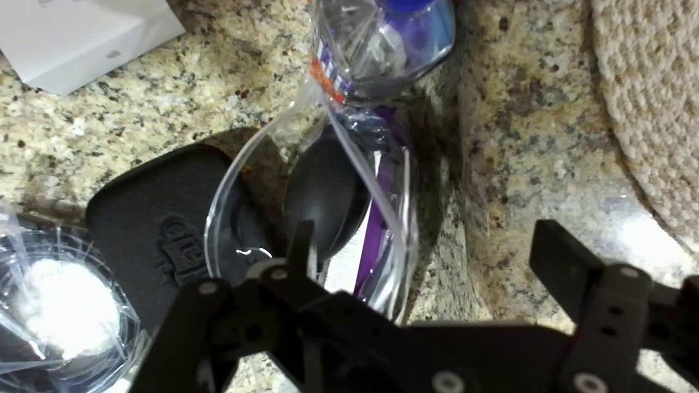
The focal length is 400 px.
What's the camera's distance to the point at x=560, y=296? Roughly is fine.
Approx. 140mm
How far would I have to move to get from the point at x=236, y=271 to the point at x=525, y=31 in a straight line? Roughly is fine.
Approx. 223mm
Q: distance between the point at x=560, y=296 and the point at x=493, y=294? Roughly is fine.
Approx. 91mm
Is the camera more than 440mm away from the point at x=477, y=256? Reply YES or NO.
NO
